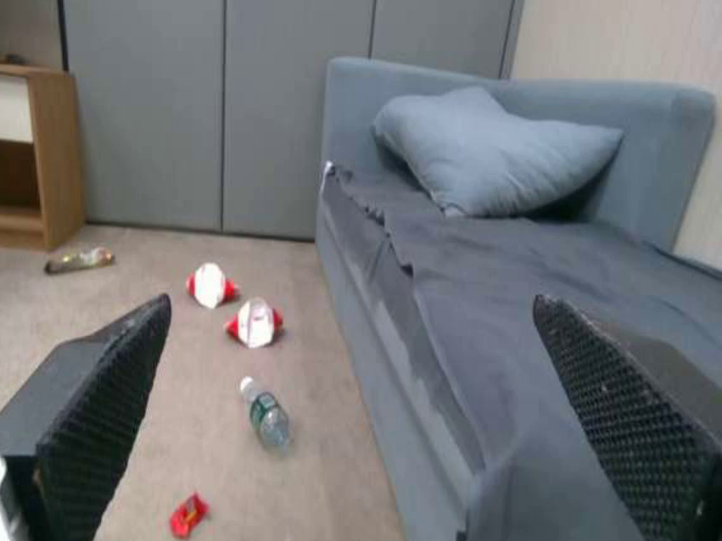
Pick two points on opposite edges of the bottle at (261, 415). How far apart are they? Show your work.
Physical size ≈ 5.7 cm
Endpoints: (250, 422), (279, 405)
Size in pixels = √((279 - 250)² + (422 - 405)²) = 34 px
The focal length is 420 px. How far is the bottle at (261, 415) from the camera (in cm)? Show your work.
Distance from the camera = focal length · physical size / size in pixels = 420 · 5.7 / 34 = 70.4 cm
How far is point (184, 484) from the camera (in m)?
0.663
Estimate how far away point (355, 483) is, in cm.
71.4
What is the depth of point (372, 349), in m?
0.819
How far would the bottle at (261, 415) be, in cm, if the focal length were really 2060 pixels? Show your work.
Distance from the camera = focal length · physical size / size in pixels = 2060 · 5.7 / 34 = 345.4 cm
